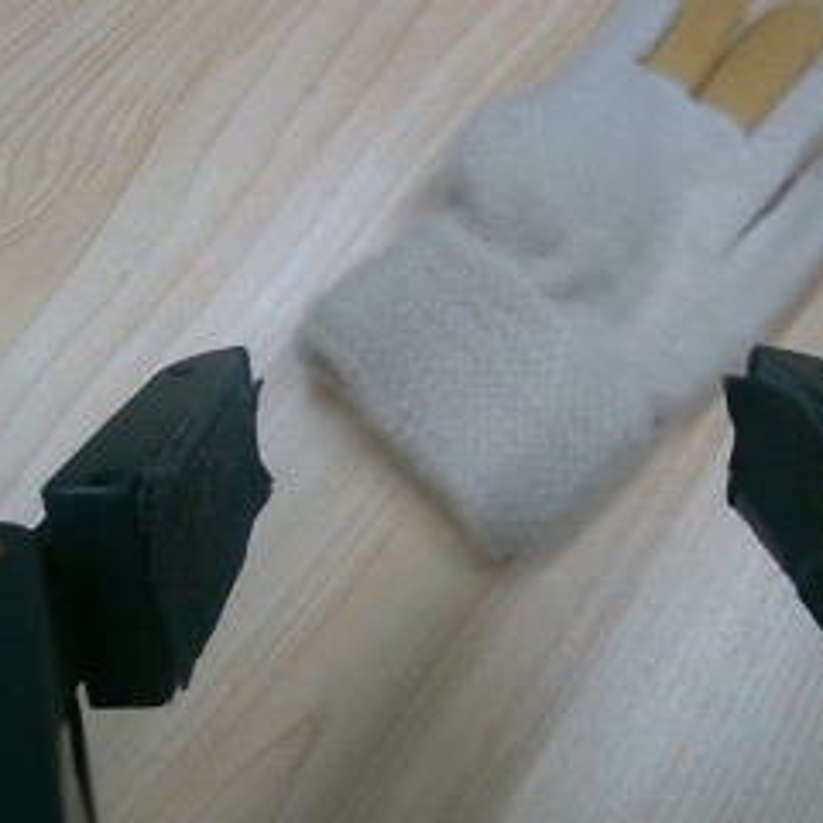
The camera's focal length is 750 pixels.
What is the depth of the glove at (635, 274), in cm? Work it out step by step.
Real span ≈ 8.9 cm
Endpoints: (473, 125), (733, 364)
Span in the image = √((733 − 473)² + (364 − 125)²) = 353 px
Distance from the camera = focal length × real span ÷ span in the image = 750 × 8.9 ÷ 353 = 18.9 cm
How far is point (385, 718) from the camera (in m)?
0.16
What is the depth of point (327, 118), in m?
0.22
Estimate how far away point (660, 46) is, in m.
0.22
